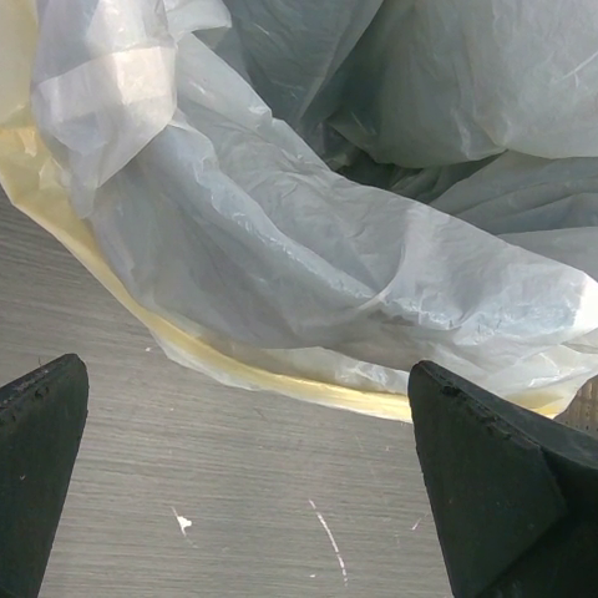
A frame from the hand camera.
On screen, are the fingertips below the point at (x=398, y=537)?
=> No
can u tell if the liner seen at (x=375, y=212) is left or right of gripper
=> Right
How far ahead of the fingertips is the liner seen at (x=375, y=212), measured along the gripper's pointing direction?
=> Approximately 3.3 cm
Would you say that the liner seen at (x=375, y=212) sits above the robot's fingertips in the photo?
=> Yes
